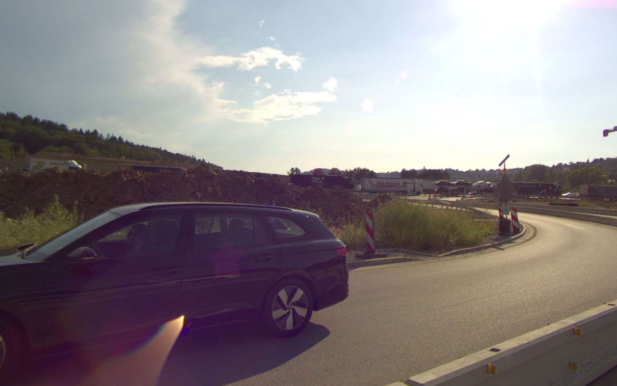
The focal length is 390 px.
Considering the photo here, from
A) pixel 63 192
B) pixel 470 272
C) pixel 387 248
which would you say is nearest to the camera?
pixel 470 272

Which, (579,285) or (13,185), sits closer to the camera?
(579,285)

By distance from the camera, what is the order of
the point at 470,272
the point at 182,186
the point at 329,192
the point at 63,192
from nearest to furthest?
the point at 470,272, the point at 63,192, the point at 182,186, the point at 329,192

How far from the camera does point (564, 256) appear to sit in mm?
11223

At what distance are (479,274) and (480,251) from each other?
3977 millimetres

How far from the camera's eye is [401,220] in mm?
13335

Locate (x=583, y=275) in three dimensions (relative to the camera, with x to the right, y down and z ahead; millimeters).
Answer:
(5706, 1638, 8432)

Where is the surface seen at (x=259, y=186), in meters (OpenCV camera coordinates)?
(-2.41, -0.33, 19.26)

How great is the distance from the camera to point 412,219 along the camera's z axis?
42.8ft

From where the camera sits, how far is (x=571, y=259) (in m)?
10.6

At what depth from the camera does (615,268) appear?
9265 mm

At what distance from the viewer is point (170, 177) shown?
17.7m

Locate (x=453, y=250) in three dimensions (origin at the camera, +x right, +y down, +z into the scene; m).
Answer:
(4.42, 1.69, 12.21)

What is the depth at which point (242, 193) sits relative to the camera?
61.4 feet

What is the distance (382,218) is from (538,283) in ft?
20.7

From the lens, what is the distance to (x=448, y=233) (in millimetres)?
13317

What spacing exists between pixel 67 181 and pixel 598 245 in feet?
67.9

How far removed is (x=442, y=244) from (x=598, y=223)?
1740 centimetres

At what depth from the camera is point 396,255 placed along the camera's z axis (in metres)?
10.5

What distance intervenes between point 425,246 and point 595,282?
5.61 m

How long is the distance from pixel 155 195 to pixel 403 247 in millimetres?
10732

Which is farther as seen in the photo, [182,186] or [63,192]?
[182,186]

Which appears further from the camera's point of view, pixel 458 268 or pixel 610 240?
pixel 610 240
